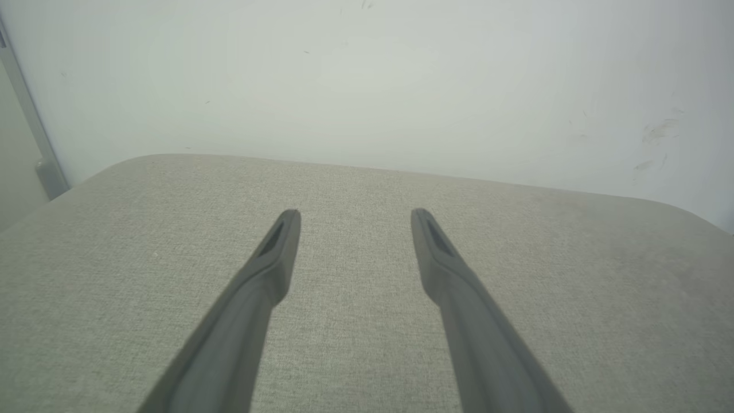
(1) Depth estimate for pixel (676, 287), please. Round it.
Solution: Its depth is about 30 centimetres.
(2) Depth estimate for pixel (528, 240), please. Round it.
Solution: Its depth is about 34 centimetres.
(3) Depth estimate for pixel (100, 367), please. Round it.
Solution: Its depth is about 18 centimetres.
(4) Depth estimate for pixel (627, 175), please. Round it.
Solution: Its depth is about 70 centimetres.
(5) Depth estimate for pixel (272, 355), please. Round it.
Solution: Its depth is about 20 centimetres.
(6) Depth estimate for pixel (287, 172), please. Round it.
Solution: Its depth is about 45 centimetres.
